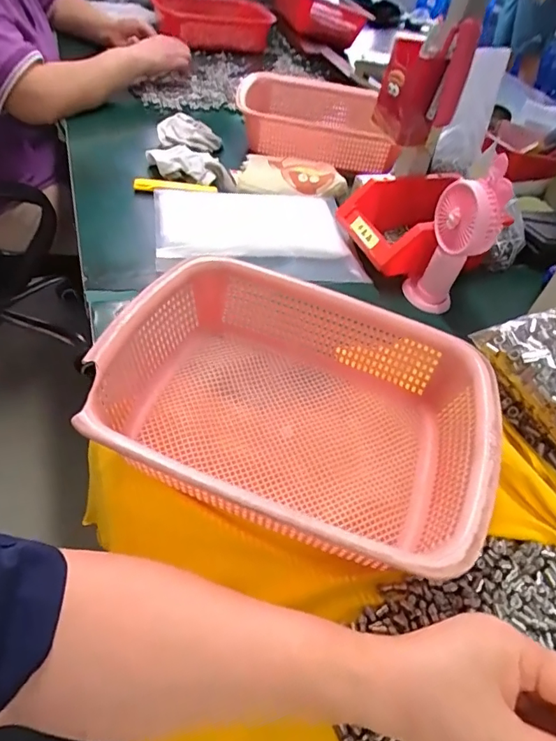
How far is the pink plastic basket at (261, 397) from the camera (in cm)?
38.6
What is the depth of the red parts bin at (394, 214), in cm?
61.4
